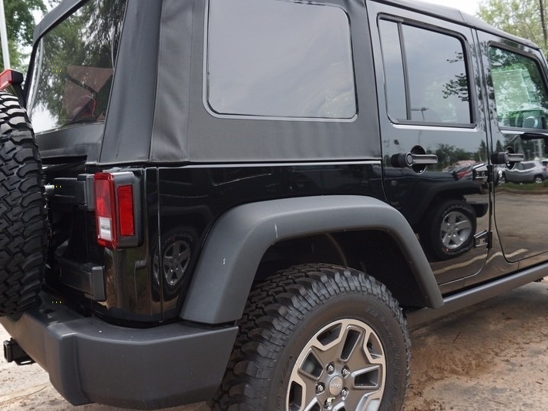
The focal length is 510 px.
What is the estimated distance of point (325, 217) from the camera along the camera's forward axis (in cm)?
191

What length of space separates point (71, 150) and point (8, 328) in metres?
0.82

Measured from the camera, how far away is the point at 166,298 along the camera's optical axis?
67.7 inches

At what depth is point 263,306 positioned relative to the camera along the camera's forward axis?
6.06 ft

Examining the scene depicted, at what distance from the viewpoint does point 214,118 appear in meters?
1.82

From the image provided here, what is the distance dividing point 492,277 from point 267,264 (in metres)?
1.58

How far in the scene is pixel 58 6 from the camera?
258 cm

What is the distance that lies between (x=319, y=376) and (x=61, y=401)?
163cm

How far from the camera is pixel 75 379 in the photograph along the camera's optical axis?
1659 millimetres

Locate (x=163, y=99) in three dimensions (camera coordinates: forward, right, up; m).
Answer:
(1.73, -0.37, 0.35)

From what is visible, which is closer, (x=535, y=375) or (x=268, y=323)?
(x=268, y=323)

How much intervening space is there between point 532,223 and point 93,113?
2.65 metres

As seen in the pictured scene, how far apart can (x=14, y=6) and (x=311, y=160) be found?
1548cm

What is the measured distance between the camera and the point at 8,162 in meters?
1.79

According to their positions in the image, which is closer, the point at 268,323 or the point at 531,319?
the point at 268,323

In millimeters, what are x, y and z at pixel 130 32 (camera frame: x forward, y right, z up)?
(1777, -492, 593)

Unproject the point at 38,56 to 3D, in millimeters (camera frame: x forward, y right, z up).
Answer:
(2916, -1316, 834)

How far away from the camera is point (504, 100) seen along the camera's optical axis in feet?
10.2

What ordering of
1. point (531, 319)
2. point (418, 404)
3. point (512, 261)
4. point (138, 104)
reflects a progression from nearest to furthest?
point (138, 104), point (418, 404), point (512, 261), point (531, 319)

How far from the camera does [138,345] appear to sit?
5.26 ft

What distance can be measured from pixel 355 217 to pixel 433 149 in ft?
2.53

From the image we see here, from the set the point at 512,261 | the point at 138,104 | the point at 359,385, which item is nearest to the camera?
the point at 138,104

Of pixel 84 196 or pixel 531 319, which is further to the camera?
pixel 531 319
